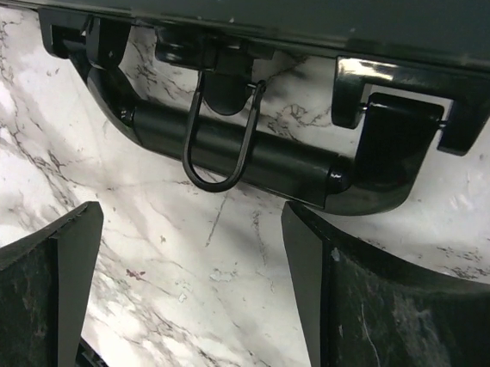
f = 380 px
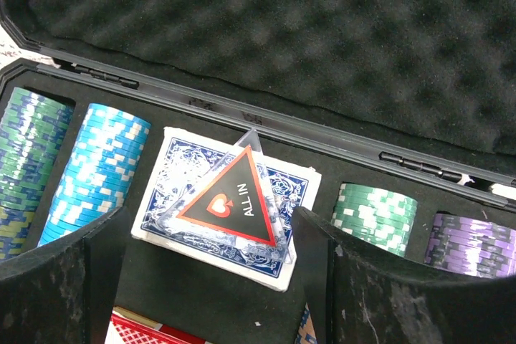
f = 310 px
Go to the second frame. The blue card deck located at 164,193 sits 1.4 in from the gripper's fingertips.
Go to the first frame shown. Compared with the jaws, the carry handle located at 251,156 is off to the right.
